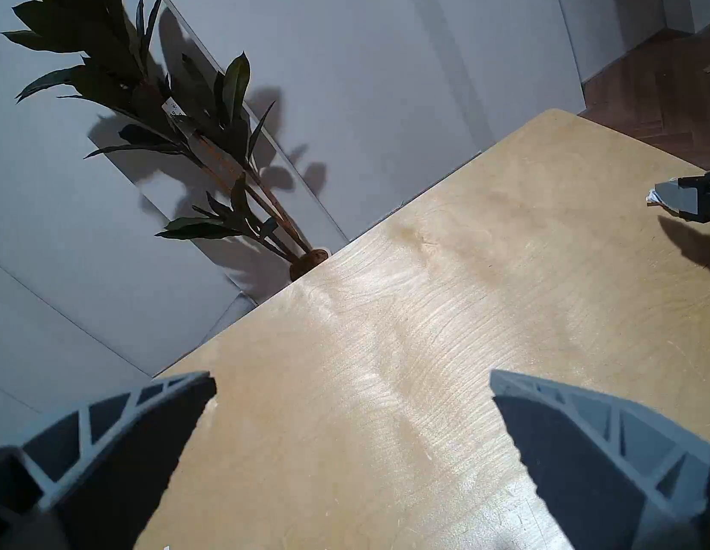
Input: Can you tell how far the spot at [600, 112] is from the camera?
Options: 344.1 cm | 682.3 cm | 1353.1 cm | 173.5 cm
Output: 173.5 cm
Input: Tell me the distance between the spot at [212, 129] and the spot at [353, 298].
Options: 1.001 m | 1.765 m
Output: 1.001 m
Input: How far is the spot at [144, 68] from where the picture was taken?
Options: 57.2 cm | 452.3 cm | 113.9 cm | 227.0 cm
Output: 113.9 cm
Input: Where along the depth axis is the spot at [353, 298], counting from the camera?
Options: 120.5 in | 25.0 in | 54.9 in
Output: 25.0 in
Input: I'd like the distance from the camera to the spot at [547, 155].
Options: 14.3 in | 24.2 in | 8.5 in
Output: 24.2 in
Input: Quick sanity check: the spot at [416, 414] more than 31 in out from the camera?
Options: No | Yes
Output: No
